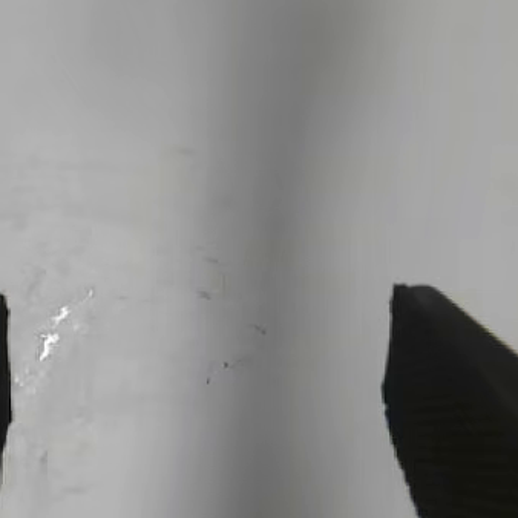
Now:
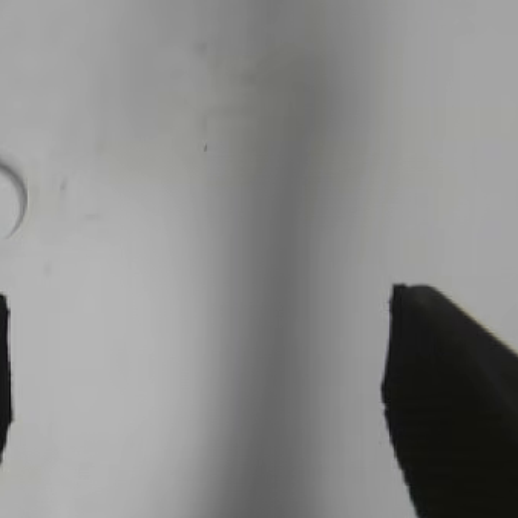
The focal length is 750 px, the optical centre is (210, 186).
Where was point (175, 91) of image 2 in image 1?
[180, 349]
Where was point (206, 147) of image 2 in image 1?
[215, 411]
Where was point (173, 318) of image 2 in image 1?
out of view
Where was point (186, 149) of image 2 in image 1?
[192, 413]
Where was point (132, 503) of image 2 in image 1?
out of view
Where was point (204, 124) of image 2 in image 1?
[213, 386]
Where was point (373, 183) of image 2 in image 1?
hidden
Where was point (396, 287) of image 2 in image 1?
on the gripper
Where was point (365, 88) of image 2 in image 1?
hidden
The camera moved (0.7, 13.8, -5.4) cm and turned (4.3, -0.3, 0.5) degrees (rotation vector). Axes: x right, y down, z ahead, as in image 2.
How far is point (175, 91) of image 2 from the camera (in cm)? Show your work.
In image 1: (180, 349)
Lens distortion: small
Without the rotation = (180, 349) rotated by (-4.3, 0.3, -0.5) degrees = (185, 409)
Shift in y = 409 - 91 = 318 px
Pixels from centre = 409 - 186 = 223 px
Depth = (focal length · move down - pixels from centre · move ahead) / shift = (750 · 13.8 - 223 · (-5.4)) / 318 = (10350 - (-1204.2)) / 318 = 11554.2 / 318 = 36.3 cm
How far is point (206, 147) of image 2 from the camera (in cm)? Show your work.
In image 1: (215, 411)
Lens distortion: small
Without the rotation = (215, 411) rotated by (-4.3, 0.3, -0.5) degrees = (221, 474)
Shift in y = 474 - 147 = 327 px
Pixels from centre = 474 - 186 = 288 px
Depth = (focal length · move down - pixels from centre · move ahead) / shift = (750 · 13.8 - 288 · (-5.4)) / 327 = (10350 - (-1555.2)) / 327 = 11905.2 / 327 = 36.4 cm
